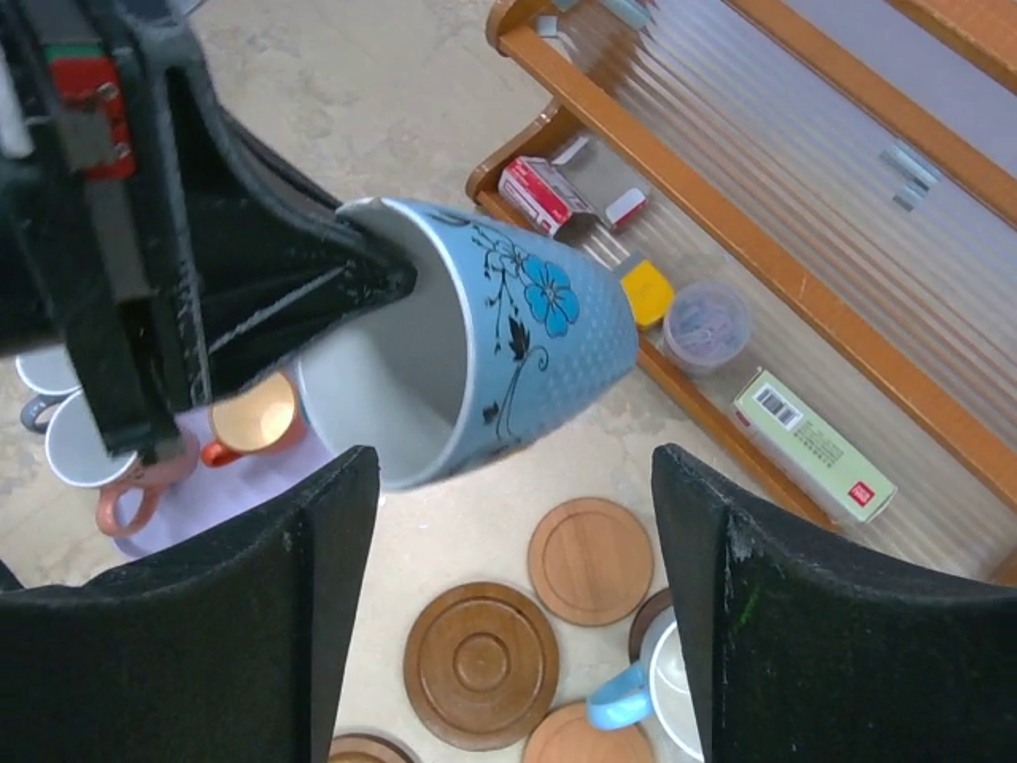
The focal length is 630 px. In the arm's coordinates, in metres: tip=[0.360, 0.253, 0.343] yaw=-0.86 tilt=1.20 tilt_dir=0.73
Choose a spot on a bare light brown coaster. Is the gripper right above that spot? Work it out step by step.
Bare light brown coaster: pixel (591, 555)
Where the gripper would land: (543, 544)
Gap right in the picture ≈ 0.035 m
Gap up in the picture ≈ -0.008 m
Picture right, in the arm's axes = (cos(yaw), sin(yaw)) = (cos(-0.86), sin(-0.86)) = (0.652, -0.758)
Picture up, in the arm's axes = (-sin(yaw), cos(yaw)) = (0.758, 0.652)
Move = gap right × picture right + gap up × picture up = 0.035 × (0.652, -0.758) + (-0.008) × (0.758, 0.652) = (0.017, -0.032) m
New position = tip + move = (0.360, 0.253) + (0.017, -0.032) = (0.377, 0.221) m
Length of the move = √(0.017² + (-0.032)²) = 0.036 m
Lined up (within 0.02 m)? 0.036 ≥ 0.02, so no
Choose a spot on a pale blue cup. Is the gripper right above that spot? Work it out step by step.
Pale blue cup: pixel (514, 329)
Where the gripper would land: (543, 544)
Gap right in the picture ≈ 0.001 m
Gap up in the picture ≈ 0.031 m
Picture right, in the arm's axes = (cos(yaw), sin(yaw)) = (cos(-0.86), sin(-0.86)) = (0.652, -0.758)
Picture up, in the arm's axes = (-sin(yaw), cos(yaw)) = (0.758, 0.652)
Move = gap right × picture right + gap up × picture up = 0.001 × (0.652, -0.758) + 0.031 × (0.758, 0.652) = (0.024, 0.019) m
New position = tip + move = (0.360, 0.253) + (0.024, 0.019) = (0.384, 0.272) m
Length of the move = √(0.024² + 0.019²) = 0.031 m
Lined up (within 0.02 m)? 0.031 ≥ 0.02, so no
